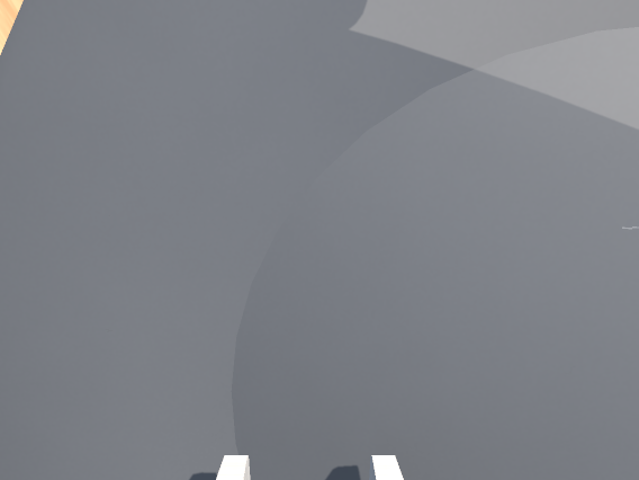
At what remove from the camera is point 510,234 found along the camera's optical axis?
0.08 m

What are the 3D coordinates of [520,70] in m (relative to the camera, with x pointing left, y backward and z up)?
(-0.030, -0.075, 0.025)

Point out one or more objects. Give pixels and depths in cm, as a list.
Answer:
- plate [322, 245]: 8.8 cm

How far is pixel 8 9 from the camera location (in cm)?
10.1

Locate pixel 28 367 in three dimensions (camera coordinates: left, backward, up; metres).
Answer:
(0.057, -0.095, -0.025)

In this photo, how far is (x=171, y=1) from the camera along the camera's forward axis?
75 mm

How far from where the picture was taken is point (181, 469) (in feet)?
0.34

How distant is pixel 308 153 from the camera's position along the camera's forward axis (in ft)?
0.28

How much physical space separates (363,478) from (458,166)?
6.1 centimetres

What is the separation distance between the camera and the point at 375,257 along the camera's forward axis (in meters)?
0.09

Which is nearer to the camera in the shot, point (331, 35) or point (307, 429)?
point (331, 35)

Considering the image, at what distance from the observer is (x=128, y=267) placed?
9.2 centimetres

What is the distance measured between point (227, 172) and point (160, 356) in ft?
0.13

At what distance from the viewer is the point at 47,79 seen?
0.08 metres

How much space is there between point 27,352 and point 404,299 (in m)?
0.07

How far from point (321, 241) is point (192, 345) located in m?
0.03
